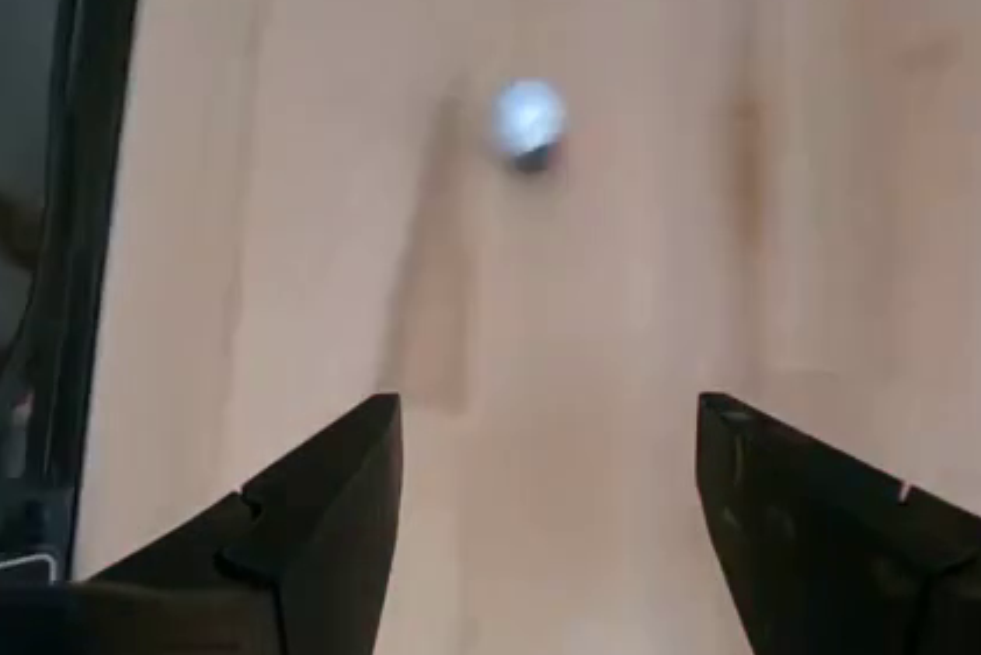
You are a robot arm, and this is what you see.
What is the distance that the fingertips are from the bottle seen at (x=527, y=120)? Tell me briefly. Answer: The bottle seen at (x=527, y=120) is 12.8 cm away.
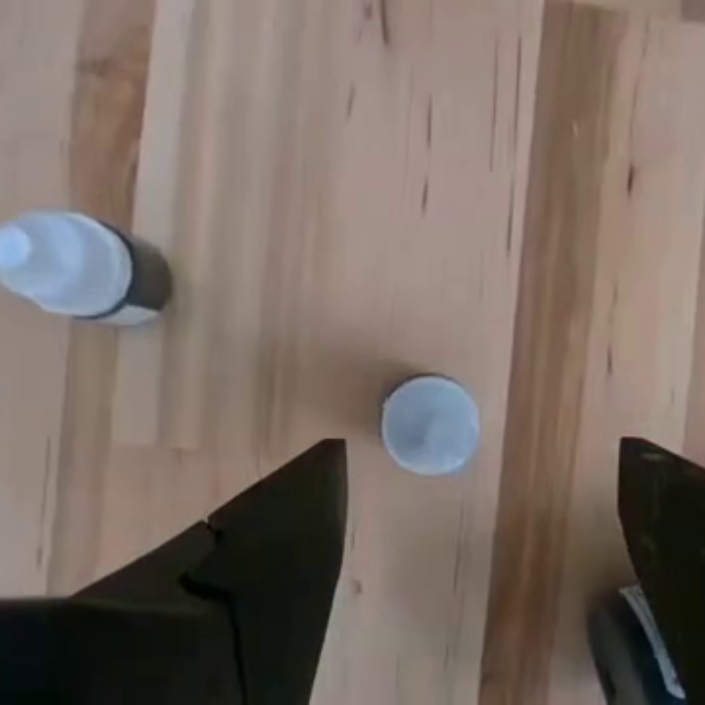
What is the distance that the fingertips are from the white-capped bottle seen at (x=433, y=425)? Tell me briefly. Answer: The white-capped bottle seen at (x=433, y=425) is 1.2 cm away.
